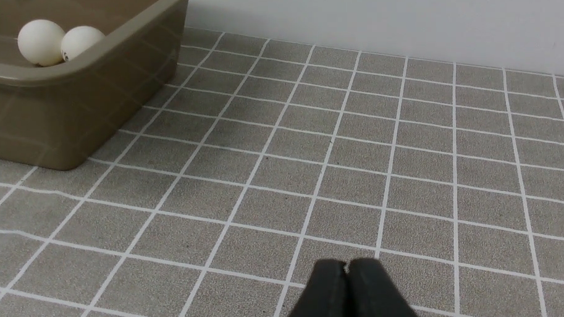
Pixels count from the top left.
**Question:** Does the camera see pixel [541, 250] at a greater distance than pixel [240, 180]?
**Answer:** Nope.

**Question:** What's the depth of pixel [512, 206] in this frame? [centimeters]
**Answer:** 38.6 cm.

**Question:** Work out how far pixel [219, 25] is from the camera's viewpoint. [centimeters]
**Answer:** 61.4 cm.

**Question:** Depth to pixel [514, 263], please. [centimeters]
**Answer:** 34.1 cm.

